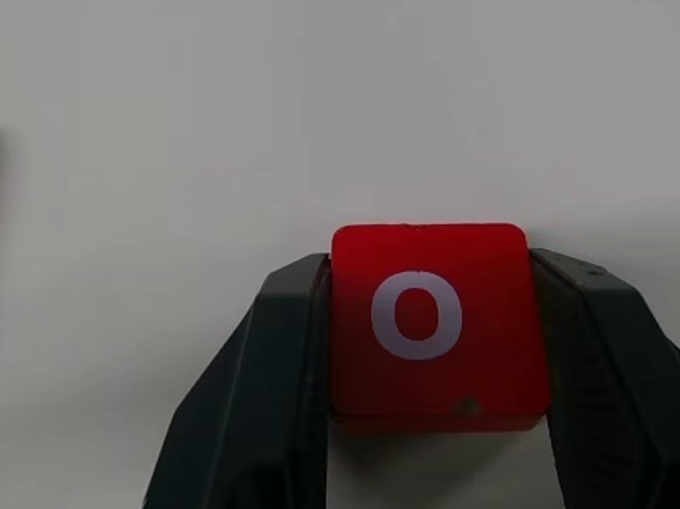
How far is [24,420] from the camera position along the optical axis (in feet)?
0.341

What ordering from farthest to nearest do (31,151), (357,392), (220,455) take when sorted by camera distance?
1. (31,151)
2. (357,392)
3. (220,455)

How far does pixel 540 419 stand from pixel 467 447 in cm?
1.4

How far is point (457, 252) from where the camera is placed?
9.4 cm

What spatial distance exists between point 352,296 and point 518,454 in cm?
3.7

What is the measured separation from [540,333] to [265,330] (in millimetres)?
40

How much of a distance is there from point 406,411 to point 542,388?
0.062ft

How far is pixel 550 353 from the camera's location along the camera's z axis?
0.086 m

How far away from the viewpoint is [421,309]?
90 mm

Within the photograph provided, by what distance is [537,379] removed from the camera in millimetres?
86

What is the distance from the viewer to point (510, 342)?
0.290 feet

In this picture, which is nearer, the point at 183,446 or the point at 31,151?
the point at 183,446

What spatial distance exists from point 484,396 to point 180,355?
0.051 m

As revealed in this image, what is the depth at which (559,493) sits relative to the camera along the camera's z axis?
96mm

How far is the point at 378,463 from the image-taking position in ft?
0.325

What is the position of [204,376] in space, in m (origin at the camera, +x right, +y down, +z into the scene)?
(-0.015, 0.013, 0.071)

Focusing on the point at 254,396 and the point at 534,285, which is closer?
the point at 254,396

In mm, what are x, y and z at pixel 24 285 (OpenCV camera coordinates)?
(-55, 5, 112)

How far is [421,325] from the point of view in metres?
0.089

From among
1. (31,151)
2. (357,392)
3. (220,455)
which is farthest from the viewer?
(31,151)

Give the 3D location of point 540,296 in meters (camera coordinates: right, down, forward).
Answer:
(0.029, 0.006, 0.090)

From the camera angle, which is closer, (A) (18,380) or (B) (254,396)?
(B) (254,396)
